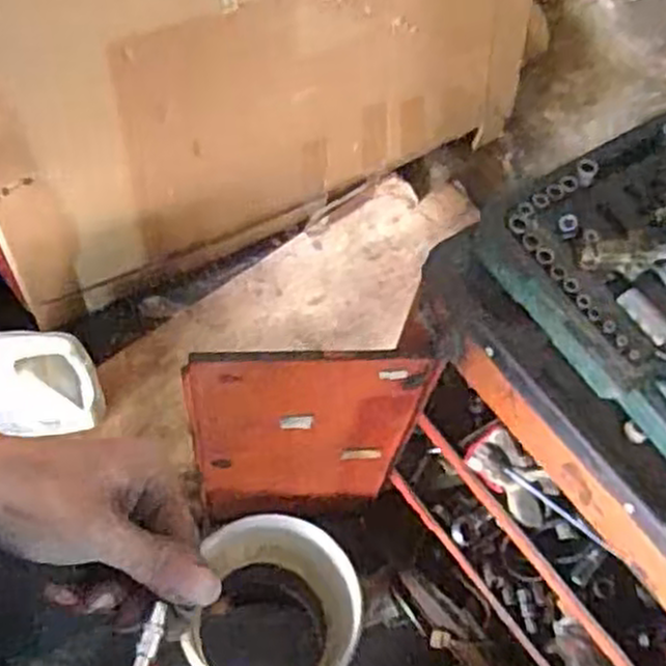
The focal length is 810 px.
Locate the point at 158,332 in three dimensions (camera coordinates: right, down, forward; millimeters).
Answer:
(-359, -1, 1626)

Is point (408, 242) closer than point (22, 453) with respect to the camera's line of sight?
No

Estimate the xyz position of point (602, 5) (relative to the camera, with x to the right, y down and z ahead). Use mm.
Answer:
(731, -895, 2317)

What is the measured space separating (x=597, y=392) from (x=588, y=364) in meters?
0.03

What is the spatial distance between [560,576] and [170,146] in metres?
1.03

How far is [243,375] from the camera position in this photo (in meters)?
0.87

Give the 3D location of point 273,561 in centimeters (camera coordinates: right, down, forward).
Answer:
(-10.9, 41.6, 144.8)

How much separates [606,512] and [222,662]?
91.2 centimetres

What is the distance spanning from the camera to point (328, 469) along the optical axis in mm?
1143

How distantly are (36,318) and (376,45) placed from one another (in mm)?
856

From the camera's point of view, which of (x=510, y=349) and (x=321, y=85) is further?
(x=321, y=85)

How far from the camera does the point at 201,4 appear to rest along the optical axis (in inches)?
49.86

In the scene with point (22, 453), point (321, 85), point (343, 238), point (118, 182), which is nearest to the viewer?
point (22, 453)

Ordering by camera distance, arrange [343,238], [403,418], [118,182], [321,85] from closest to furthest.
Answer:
[403,418] → [118,182] → [321,85] → [343,238]

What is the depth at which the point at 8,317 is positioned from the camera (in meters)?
1.58

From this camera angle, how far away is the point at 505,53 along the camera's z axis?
1746mm

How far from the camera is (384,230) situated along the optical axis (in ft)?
6.02

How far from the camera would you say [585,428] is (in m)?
0.76

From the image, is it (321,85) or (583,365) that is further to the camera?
(321,85)

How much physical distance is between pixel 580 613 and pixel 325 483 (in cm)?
39.4

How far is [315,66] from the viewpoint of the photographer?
5.183 ft

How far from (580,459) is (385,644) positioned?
0.80m

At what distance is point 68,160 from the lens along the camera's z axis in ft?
4.28
